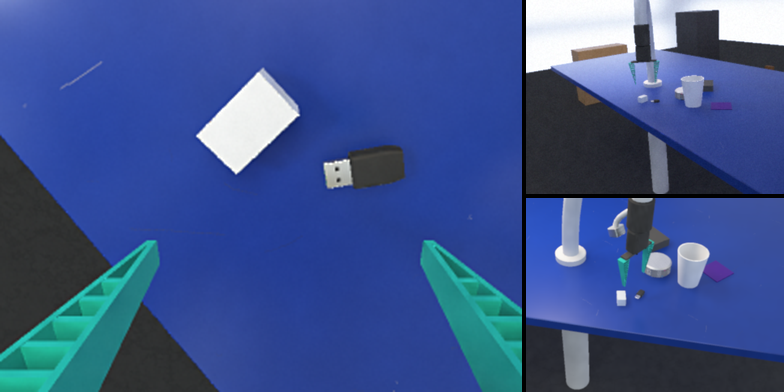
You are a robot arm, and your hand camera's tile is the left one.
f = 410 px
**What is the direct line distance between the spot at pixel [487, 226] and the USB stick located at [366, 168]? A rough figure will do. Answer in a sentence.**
In the real scene, the spot at pixel [487, 226] and the USB stick located at [366, 168] are separated by 3 inches, point to point.

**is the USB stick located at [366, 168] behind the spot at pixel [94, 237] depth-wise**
No.

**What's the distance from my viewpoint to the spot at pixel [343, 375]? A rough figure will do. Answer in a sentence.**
Measured from the camera, the spot at pixel [343, 375] is 9 inches away.

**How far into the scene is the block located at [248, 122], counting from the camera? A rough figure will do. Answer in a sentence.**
In this image, the depth of the block located at [248, 122] is roughly 6 inches.

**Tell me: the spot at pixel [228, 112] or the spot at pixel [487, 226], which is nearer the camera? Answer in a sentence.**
Depth-wise, of the spot at pixel [228, 112] and the spot at pixel [487, 226], the nearer is the spot at pixel [228, 112].

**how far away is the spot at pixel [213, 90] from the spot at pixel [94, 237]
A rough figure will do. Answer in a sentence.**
The distance from the spot at pixel [94, 237] to the spot at pixel [213, 90] is 4 inches.

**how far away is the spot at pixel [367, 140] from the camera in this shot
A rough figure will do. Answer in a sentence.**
From where the picture was taken, the spot at pixel [367, 140] is about 7 inches away.

